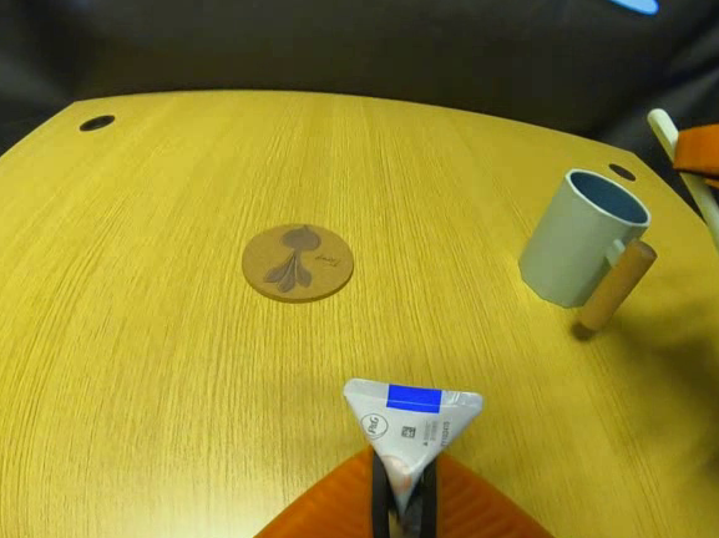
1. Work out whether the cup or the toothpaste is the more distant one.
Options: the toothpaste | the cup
the cup
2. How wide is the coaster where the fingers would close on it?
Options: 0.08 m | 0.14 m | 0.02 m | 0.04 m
0.08 m
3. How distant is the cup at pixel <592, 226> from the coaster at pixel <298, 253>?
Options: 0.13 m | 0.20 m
0.20 m
